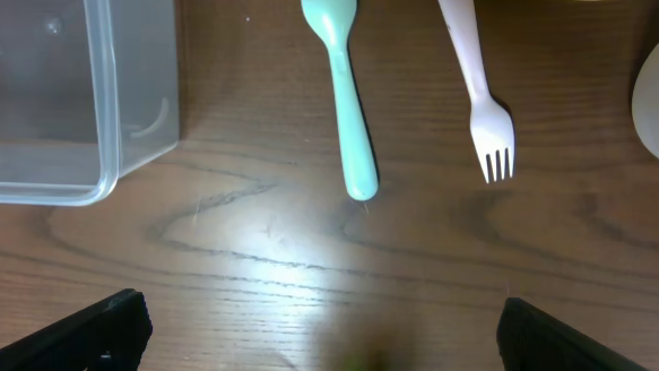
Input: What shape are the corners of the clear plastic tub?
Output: The visible corner of the tub is rounded.
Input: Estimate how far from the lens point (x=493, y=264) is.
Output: 27.0 cm
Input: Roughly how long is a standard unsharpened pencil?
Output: A standard unsharpened pencil is about 19 centimetres long, or roughly 7.5 inches.
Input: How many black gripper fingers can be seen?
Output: Two
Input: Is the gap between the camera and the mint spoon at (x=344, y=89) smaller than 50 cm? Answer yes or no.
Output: Yes
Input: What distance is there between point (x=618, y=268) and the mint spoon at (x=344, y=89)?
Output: 23.3 cm
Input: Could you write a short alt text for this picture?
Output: A pastel utensil, a small fork and a clear plastic tub rest on a dark wood-grain table, with two black gripper fingers at the bottom edge.
